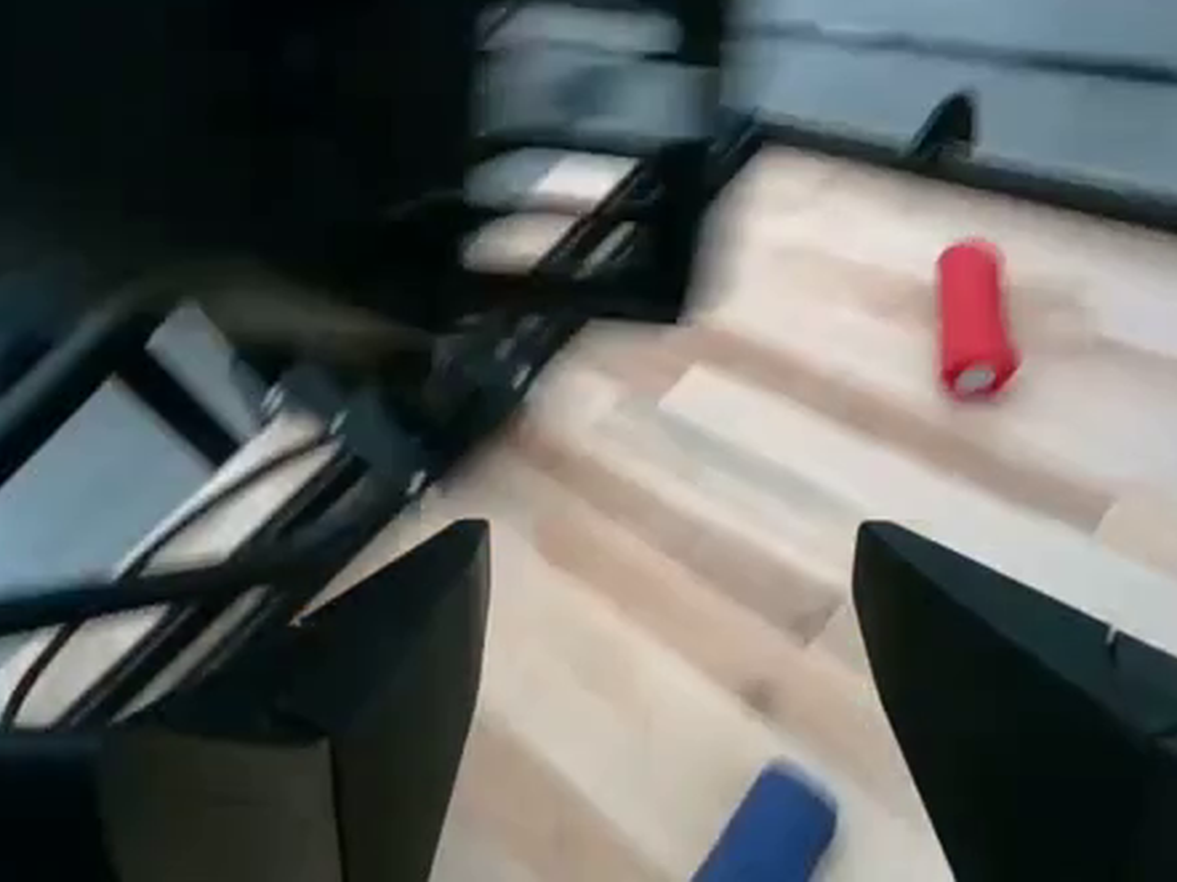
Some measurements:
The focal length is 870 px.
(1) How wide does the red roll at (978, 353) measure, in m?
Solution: 0.036 m
